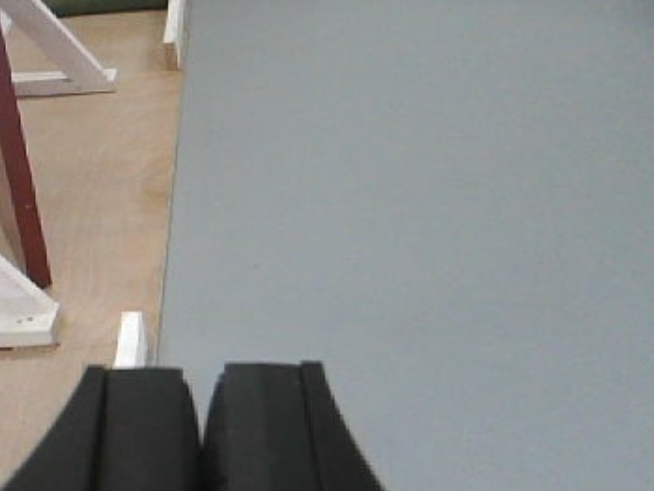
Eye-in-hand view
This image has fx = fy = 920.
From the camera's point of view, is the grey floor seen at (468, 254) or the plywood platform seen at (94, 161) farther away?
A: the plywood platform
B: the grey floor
A
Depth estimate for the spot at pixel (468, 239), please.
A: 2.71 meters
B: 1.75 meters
B
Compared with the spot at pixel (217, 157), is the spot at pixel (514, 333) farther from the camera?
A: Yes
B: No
B
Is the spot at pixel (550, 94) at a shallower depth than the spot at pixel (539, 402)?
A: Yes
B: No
B
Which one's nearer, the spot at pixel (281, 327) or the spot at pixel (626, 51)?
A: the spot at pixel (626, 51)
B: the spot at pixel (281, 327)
B
